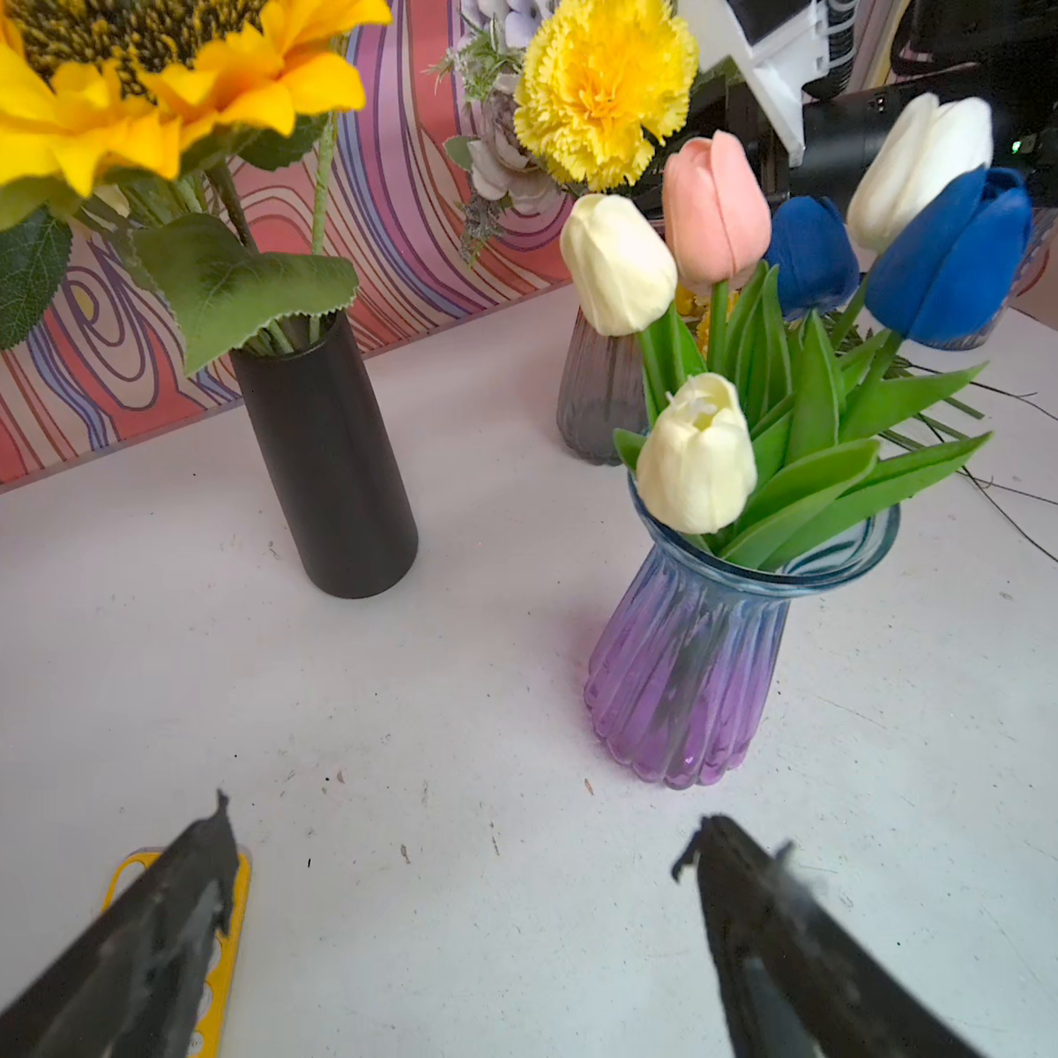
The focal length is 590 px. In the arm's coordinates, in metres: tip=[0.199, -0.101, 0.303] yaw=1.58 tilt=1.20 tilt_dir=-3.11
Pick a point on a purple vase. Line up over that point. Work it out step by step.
Purple vase: pixel (685, 655)
Where the gripper would land: (490, 1015)
Gap right in the picture ≈ 0.101 m
Gap up in the picture ≈ 0.118 m
Picture right, in the arm's axes = (cos(yaw), sin(yaw)) = (cos(1.58), sin(1.58)) = (-0.009, 1.000)
Picture up, in the arm's axes = (-sin(yaw), cos(yaw)) = (-1.000, -0.009)
Move = gap right × picture right + gap up × picture up = 0.101 × (-0.009, 1.000) + 0.118 × (-1.000, -0.009) = (-0.119, 0.100) m
New position = tip + move = (0.199, -0.101) + (-0.119, 0.100) = (0.080, -0.001) m
Length of the move = √((-0.119)² + 0.100²) = 0.155 m
Lined up already (within 0.02 m)? 0.155 ≥ 0.02, so no
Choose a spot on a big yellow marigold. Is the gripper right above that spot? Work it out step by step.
Big yellow marigold: pixel (614, 56)
Where the gripper would land: (490, 1015)
Gap right in the picture ≈ 0.061 m
Gap up in the picture ≈ 0.232 m
Picture right, in the arm's axes = (cos(yaw), sin(yaw)) = (cos(1.58), sin(1.58)) = (-0.009, 1.000)
Picture up, in the arm's axes = (-sin(yaw), cos(yaw)) = (-1.000, -0.009)
Move = gap right × picture right + gap up × picture up = 0.061 × (-0.009, 1.000) + 0.232 × (-1.000, -0.009) = (-0.233, 0.059) m
New position = tip + move = (0.199, -0.101) + (-0.233, 0.059) = (-0.034, -0.042) m
Length of the move = √((-0.233)² + 0.059²) = 0.240 m
Lined up (within 0.02 m)? 0.240 ≥ 0.02, so no
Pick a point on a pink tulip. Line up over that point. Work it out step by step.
Pink tulip: pixel (714, 200)
Where the gripper would land: (490, 1015)
Gap right in the picture ≈ 0.088 m
Gap up in the picture ≈ 0.178 m
Picture right, in the arm's axes = (cos(yaw), sin(yaw)) = (cos(1.58), sin(1.58)) = (-0.009, 1.000)
Picture up, in the arm's axes = (-sin(yaw), cos(yaw)) = (-1.000, -0.009)
Move = gap right × picture right + gap up × picture up = 0.088 × (-0.009, 1.000) + 0.178 × (-1.000, -0.009) = (-0.179, 0.086) m
New position = tip + move = (0.199, -0.101) + (-0.179, 0.086) = (0.020, -0.015) m
Length of the move = √((-0.179)² + 0.086²) = 0.199 m
Lined up already (within 0.02 m)? 0.199 ≥ 0.02, so no
